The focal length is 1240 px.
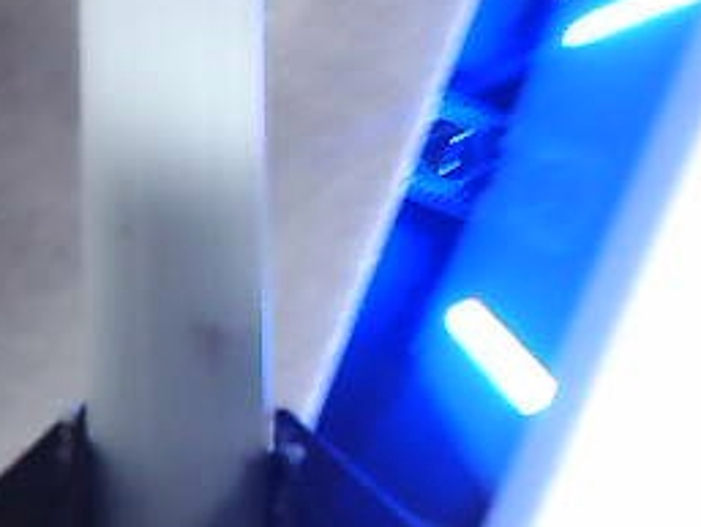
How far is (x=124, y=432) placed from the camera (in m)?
0.113

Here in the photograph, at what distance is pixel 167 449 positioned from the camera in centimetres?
11.4

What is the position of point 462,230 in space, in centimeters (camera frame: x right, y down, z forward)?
(7.7, -2.3, 87.9)

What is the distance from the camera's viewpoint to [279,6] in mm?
235

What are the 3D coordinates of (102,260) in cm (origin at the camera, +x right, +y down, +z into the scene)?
(-2.3, 0.0, 11.2)

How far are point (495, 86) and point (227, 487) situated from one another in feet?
2.632

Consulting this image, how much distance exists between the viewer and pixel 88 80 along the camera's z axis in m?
0.113

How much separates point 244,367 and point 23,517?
24 mm

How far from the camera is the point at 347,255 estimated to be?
24.4 cm

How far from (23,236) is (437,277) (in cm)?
66.2

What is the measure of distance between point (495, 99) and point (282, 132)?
0.667m

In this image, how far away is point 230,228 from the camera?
11.3cm

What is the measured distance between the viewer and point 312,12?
237 mm

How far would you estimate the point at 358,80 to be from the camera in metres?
0.240

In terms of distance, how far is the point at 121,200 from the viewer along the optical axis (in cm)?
11.1

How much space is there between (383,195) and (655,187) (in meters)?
0.058

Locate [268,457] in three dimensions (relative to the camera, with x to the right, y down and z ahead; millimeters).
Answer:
(-8, 18, 119)
